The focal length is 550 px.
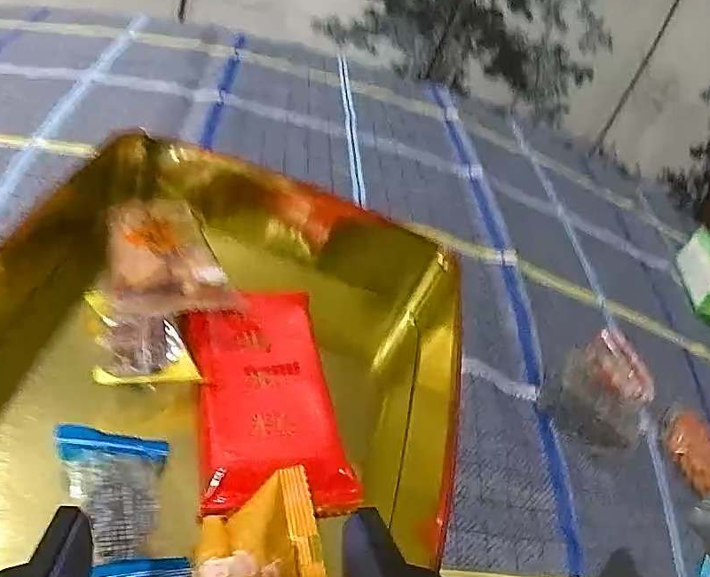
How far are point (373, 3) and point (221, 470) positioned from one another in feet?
3.270

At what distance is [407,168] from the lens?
16.36 inches

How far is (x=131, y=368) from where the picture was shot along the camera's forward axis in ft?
0.610

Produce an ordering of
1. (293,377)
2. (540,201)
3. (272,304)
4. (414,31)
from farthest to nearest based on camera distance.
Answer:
(414,31) > (540,201) > (272,304) > (293,377)

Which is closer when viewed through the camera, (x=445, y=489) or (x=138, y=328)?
(x=445, y=489)

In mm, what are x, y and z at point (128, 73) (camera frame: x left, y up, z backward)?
(169, 180, -389)

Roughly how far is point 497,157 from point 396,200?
0.613 feet

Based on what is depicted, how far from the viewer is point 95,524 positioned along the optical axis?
0.145 meters

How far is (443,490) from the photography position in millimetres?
165

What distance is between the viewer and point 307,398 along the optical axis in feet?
0.697

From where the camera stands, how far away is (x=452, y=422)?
186 millimetres

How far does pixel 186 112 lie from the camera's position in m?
0.368

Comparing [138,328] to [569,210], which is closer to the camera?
[138,328]

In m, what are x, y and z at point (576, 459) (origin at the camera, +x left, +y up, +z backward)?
(-0.125, -0.086, -0.272)

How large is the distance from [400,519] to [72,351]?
0.478 feet

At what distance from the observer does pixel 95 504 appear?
15.1 cm

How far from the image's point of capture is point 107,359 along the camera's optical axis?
18.2 centimetres

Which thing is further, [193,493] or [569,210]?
[569,210]

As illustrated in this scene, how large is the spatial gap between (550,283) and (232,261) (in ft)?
0.766

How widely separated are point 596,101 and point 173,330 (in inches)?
49.07

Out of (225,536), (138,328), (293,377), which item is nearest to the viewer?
(225,536)

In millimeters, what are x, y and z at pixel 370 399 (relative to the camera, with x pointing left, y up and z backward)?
(-8, -49, -245)

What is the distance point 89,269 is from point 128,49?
0.951 feet
